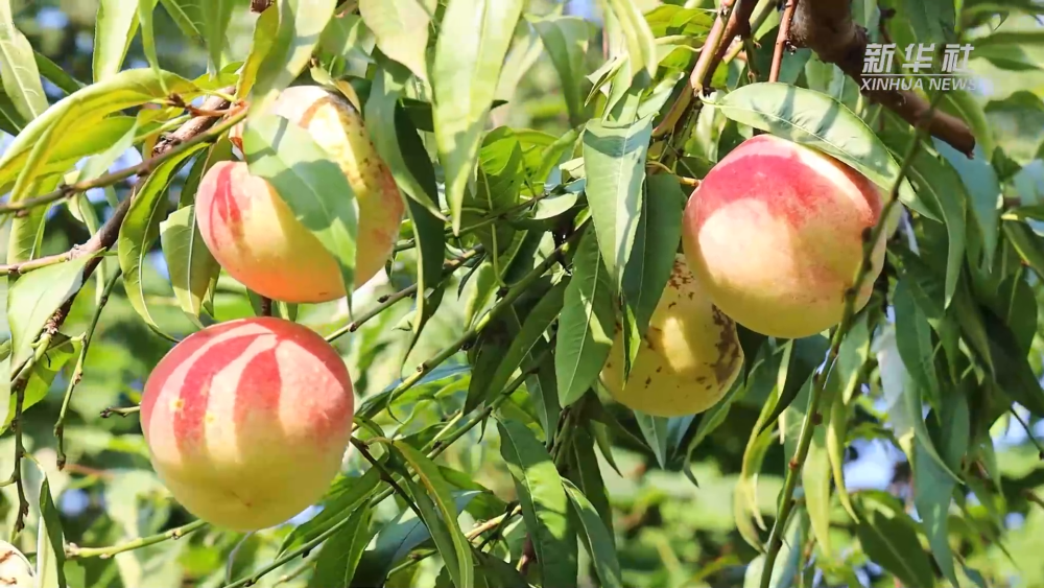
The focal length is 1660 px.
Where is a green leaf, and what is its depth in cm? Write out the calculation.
Location: (819, 131)
Endpoints: (737, 89), (933, 216)
Span in pixels = sqrt((933 - 737)^2 + (216 - 89)^2) = 234 px
Real span: about 8.5 cm
Depth = focal length * real span / span in pixels = 1660 * 8.5 / 234 = 60.3 cm
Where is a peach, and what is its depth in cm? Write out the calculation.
Location: (274, 224)
Endpoints: (236, 278), (368, 136)
Span in pixels = sqrt((368 - 236)^2 + (278 - 136)^2) = 194 px
Real span: about 6.6 cm
Depth = focal length * real span / span in pixels = 1660 * 6.6 / 194 = 56.5 cm
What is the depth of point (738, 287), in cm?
60.2
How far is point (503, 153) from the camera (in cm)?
65.8
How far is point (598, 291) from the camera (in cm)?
61.3
